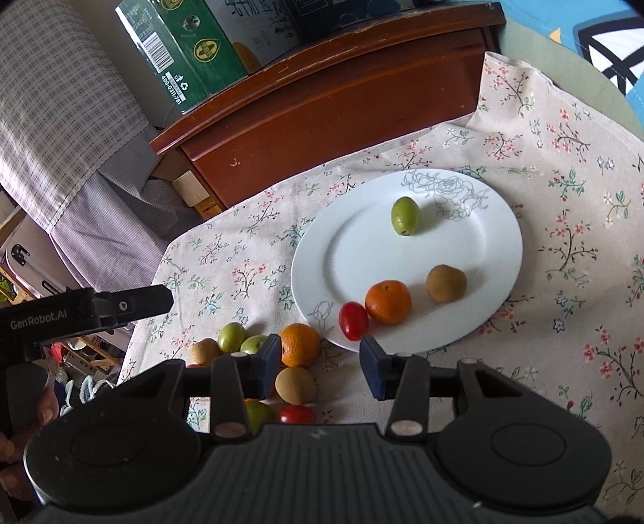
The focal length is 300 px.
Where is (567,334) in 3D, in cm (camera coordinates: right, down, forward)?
(16.5, 4.2, 14.4)

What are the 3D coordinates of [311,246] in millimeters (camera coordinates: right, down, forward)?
(-6, -24, 293)

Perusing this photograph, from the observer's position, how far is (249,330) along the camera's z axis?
0.907ft

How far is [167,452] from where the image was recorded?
4.5cm

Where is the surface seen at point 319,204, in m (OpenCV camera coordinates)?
(0.002, -0.079, 0.353)

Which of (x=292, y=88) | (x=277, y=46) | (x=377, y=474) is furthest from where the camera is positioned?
(x=277, y=46)

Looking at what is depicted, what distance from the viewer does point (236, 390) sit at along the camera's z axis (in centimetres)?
7.3

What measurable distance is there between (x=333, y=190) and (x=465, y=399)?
31.3 centimetres

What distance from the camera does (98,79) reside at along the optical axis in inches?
16.39

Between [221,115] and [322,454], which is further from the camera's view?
[221,115]

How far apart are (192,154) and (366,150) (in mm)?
242

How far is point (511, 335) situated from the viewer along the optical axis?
0.17 meters

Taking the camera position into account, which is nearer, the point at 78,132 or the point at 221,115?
the point at 221,115

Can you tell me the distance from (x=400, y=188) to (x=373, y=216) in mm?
43

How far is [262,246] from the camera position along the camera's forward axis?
0.35 meters

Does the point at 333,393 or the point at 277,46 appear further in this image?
the point at 277,46

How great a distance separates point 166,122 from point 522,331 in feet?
3.02

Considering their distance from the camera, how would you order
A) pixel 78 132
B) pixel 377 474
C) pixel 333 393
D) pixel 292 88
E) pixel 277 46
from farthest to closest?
pixel 78 132 > pixel 277 46 > pixel 292 88 > pixel 333 393 > pixel 377 474

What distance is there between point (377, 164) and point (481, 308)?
24.1cm

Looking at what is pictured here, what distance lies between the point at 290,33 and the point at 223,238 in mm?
404

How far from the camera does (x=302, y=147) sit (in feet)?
1.22

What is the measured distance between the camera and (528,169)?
0.784 ft

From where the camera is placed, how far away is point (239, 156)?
0.38 m
